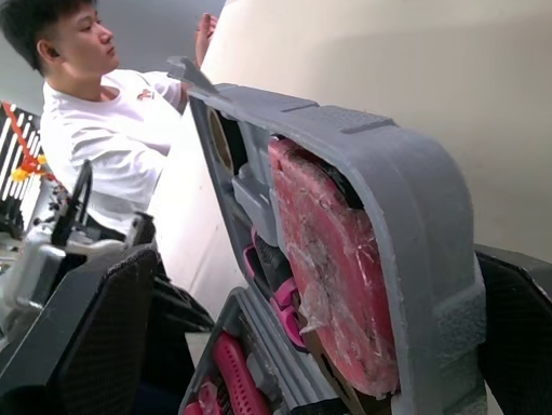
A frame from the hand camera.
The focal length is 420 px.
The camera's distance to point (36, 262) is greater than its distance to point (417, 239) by 8 inches.
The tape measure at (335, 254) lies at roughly 3 inches from the camera.
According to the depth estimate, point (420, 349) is 3 inches from the camera.
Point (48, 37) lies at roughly 40 inches from the camera.
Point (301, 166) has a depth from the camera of 3 inches.
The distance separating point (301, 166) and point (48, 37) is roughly 46 inches.
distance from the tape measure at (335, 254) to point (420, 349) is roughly 1 inch
